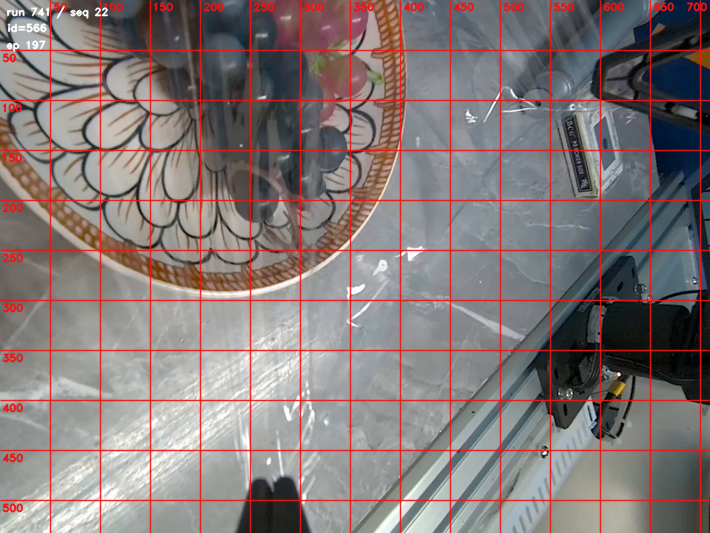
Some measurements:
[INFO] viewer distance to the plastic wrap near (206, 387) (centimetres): 19.3
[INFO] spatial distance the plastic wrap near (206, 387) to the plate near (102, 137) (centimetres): 11.3
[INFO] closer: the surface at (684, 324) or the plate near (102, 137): plate near (102, 137)
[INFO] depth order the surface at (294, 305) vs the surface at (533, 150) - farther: surface at (533, 150)
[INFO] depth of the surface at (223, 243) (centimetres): 17.8
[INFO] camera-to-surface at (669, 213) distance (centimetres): 60.6
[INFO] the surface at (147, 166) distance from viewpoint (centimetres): 16.5
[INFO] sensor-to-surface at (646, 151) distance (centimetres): 56.3
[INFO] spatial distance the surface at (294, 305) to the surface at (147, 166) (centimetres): 10.0
